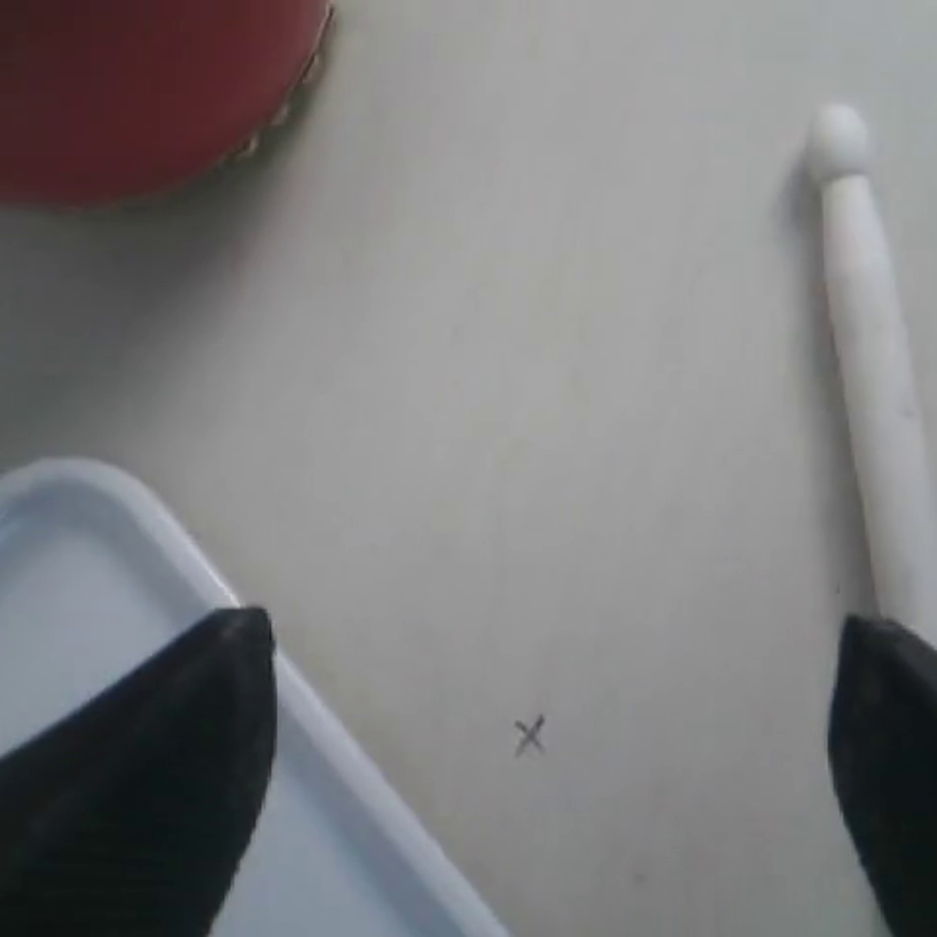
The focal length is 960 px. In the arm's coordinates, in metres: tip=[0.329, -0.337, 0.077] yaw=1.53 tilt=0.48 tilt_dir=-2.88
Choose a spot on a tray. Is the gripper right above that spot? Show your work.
Tray: pixel (51, 567)
Going straight down, the gripper lands at: (628, 608)
Gap right in the image ≈ -0.143 m
Gap up in the image ≈ 0.007 m
Image right, in the arm's axes = (cos(yaw), sin(yaw)) = (cos(1.53), sin(1.53)) = (0.041, 0.999)
Image up, in the arm's axes = (-sin(yaw), cos(yaw)) = (-0.999, 0.041)
Move = gap right · image right + gap up · image up = -0.143 · (0.041, 0.999) + 0.007 · (-0.999, 0.041) = (-0.013, -0.143) m
Target = tip + move = (0.329, -0.337) + (-0.013, -0.143) = (0.316, -0.480) m
Length of the move = √((-0.013)² + (-0.143)²) = 0.144 m
Lined up (within 0.02 m)? 0.144 ≥ 0.02, so no
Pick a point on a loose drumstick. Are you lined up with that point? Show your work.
Loose drumstick: pixel (885, 410)
Going straight down, the gripper lands at: (628, 608)
Gap right in the image ≈ 0.056 m
Gap up in the image ≈ 0.044 m
Image right, in the arm's axes = (cos(yaw), sin(yaw)) = (cos(1.53), sin(1.53)) = (0.041, 0.999)
Image up, in the arm's axes = (-sin(yaw), cos(yaw)) = (-0.999, 0.041)
Move = gap right · image right + gap up · image up = 0.056 · (0.041, 0.999) + 0.044 · (-0.999, 0.041) = (-0.042, 0.058) m
Target = tip + move = (0.329, -0.337) + (-0.042, 0.058) = (0.287, -0.279) m
Length of the move = √((-0.042)² + 0.058²) = 0.072 m
Lined up (within 0.02 m)? 0.072 ≥ 0.02, so no
